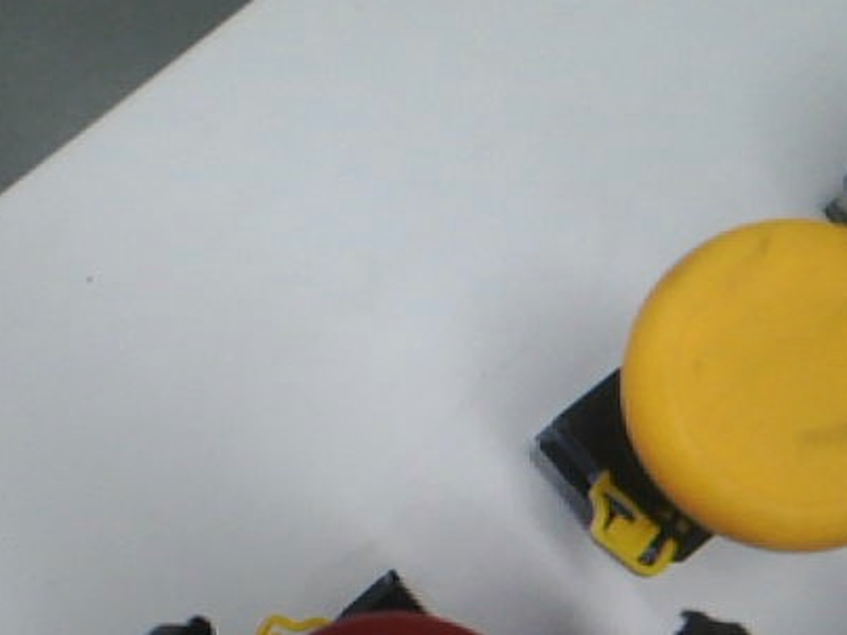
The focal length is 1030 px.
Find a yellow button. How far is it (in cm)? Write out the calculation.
Position in the image: (791, 373)
Endpoints: (793, 221), (793, 549)
Size in pixels = 549 - 221 = 328 px
Physical size: about 3.7 cm
Distance = focal length * physical size / size in pixels = 1030 * 3.7 / 328 = 11.6 cm
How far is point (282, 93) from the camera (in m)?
0.20
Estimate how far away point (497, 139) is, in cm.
19.5
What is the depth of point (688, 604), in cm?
18.8
